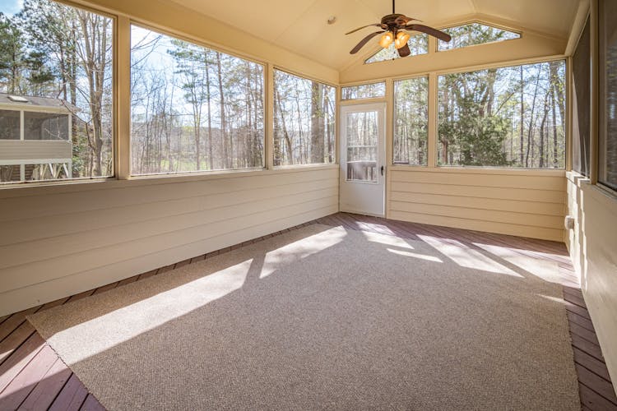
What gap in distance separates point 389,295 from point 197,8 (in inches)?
141

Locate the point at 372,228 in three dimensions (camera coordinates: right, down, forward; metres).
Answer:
(1.01, 0.36, 5.71)

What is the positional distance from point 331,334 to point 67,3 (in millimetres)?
3391

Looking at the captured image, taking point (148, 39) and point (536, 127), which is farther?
point (536, 127)

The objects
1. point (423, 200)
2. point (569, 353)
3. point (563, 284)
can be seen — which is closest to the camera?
point (569, 353)

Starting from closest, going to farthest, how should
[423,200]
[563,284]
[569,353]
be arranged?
[569,353], [563,284], [423,200]

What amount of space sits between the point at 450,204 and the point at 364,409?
15.0 feet

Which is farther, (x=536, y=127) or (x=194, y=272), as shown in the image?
(x=536, y=127)

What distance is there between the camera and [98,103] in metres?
3.25

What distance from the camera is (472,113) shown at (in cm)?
539

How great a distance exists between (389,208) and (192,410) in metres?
5.15

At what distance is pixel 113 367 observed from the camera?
2.05 meters

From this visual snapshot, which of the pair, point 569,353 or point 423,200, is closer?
point 569,353

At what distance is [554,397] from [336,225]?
4210 mm

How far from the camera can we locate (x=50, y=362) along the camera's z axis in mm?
2121

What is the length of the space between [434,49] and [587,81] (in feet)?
9.02

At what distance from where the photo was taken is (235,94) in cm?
462

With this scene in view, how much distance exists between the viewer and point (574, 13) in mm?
3641

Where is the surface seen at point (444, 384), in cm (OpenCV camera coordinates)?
(72, 94, 189)

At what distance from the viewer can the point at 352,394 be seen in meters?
1.82

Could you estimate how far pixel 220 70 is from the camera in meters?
4.38

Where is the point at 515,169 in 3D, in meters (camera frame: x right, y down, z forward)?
(2.93, -0.51, 5.11)

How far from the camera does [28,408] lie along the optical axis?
174 centimetres
